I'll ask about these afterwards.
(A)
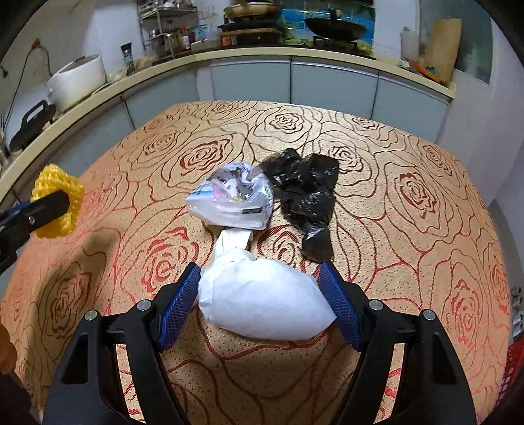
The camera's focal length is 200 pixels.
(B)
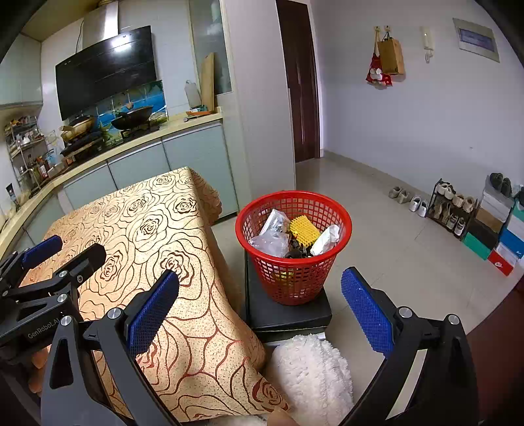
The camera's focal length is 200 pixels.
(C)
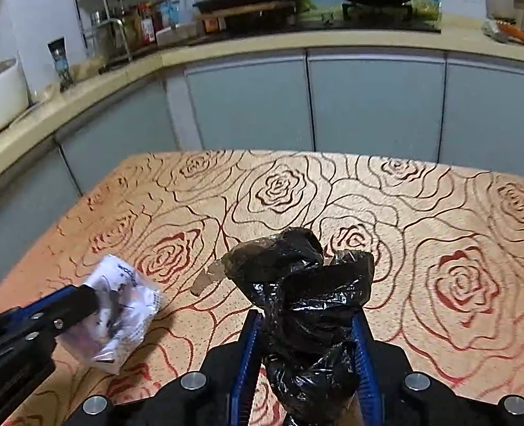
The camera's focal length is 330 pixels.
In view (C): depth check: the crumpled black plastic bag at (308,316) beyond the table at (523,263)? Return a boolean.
False
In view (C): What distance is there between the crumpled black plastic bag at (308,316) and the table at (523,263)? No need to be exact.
It comes to 0.22 meters.
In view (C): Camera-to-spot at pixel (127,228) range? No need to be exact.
About 0.35 meters.
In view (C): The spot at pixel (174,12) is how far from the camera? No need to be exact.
I'd say 1.16 meters.
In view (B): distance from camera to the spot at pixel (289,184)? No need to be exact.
The depth is 1.28 meters.
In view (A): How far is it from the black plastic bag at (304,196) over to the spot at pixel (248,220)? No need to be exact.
They're about 0.04 meters apart.
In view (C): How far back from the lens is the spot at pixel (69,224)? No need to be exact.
Roughly 0.39 meters.
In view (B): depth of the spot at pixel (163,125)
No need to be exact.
1.17 meters.
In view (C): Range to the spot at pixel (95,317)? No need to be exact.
Close to 0.18 meters.
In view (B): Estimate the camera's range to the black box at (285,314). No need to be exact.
0.39 meters.
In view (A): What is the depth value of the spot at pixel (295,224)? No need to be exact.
Looks like 0.16 meters.
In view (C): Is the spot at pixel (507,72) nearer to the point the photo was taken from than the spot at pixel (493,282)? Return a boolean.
False
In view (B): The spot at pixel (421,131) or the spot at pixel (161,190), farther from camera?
The spot at pixel (421,131) is the more distant one.
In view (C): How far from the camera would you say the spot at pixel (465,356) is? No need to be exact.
It's roughly 0.17 meters from the lens.
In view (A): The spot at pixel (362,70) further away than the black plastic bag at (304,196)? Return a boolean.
True
